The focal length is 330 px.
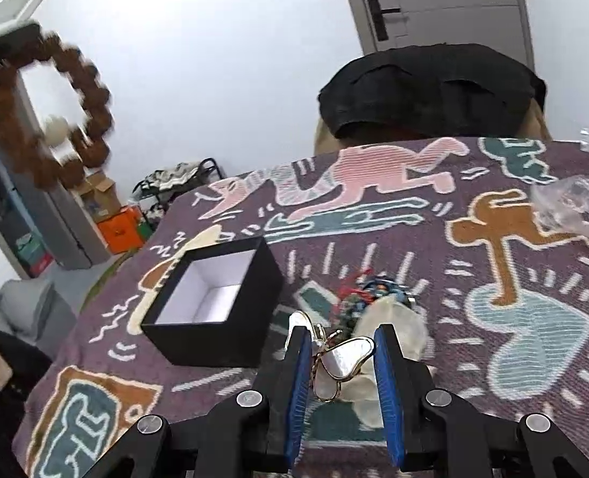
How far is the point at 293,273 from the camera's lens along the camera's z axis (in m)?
0.361

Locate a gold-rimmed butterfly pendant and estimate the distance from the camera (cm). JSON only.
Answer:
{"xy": [343, 359], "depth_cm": 11.8}

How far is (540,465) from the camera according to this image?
1.58 inches

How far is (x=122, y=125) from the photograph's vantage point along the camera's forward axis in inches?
79.48

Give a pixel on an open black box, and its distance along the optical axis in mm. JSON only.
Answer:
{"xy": [214, 298], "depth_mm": 364}

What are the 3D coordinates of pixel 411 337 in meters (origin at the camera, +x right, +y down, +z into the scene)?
(0.081, 0.069, 0.214)

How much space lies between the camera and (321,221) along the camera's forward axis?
1.415 feet

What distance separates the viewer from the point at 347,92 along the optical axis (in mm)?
667

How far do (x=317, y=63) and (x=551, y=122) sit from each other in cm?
121.9

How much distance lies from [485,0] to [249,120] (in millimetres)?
1438

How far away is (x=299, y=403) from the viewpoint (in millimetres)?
80

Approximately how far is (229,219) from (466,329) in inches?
15.96

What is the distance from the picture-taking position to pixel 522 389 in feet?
0.547

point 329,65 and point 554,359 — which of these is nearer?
point 554,359

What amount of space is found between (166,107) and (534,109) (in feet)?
6.469

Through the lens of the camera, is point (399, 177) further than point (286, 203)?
No

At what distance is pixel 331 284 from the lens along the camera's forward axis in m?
0.327

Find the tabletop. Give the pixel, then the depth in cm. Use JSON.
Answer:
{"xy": [523, 376], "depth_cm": 17.4}

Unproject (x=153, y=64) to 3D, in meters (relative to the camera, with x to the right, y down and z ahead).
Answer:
(-0.903, -1.067, 1.717)

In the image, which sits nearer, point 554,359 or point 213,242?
point 554,359
